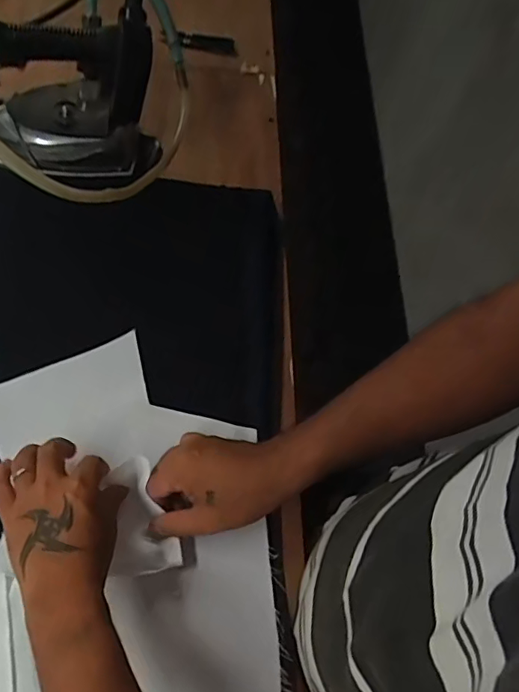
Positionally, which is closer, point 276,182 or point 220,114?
point 276,182

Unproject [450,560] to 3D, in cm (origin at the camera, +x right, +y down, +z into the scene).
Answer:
(10.5, 12.5, 31.2)

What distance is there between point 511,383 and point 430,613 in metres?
0.18

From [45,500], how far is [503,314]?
0.35 meters

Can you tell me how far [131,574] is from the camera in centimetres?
41.8

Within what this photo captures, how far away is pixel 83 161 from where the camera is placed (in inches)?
24.65

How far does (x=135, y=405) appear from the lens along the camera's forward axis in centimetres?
51.1

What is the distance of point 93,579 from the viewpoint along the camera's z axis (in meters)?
0.34

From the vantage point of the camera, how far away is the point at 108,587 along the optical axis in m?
0.41

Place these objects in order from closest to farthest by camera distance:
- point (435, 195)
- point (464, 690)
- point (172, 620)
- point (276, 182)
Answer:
point (464, 690) < point (172, 620) < point (276, 182) < point (435, 195)

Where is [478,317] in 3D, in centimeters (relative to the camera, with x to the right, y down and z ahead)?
(14.8, -1.3, 42.1)

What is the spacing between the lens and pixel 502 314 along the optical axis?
411 millimetres

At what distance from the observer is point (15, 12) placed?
831 mm

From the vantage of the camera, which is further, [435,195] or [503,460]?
[435,195]

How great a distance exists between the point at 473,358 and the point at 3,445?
1.298 ft

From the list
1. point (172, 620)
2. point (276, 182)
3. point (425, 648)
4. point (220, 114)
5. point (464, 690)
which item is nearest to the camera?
point (464, 690)

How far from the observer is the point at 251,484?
0.41 m

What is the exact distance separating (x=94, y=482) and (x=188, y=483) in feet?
0.25

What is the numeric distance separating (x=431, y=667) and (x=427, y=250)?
0.98 m

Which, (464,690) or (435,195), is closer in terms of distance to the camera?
(464,690)

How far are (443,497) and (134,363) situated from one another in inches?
12.32

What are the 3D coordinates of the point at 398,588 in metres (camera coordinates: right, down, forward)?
(0.083, 0.152, 0.330)

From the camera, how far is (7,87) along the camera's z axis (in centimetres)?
70.2
